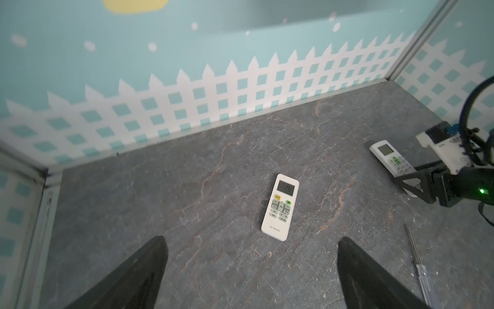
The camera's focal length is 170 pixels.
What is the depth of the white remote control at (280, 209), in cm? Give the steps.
Real span ≈ 13.1 cm
Edges: (272, 237), (290, 177)
Span in the image = √((290 - 272)² + (237 - 177)²) = 63 px
Distance from the camera = focal length × real span / span in the image = 170 × 13.1 / 63 = 35.3 cm
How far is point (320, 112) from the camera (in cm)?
56.5
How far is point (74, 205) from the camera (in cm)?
36.8
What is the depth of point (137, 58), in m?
0.34
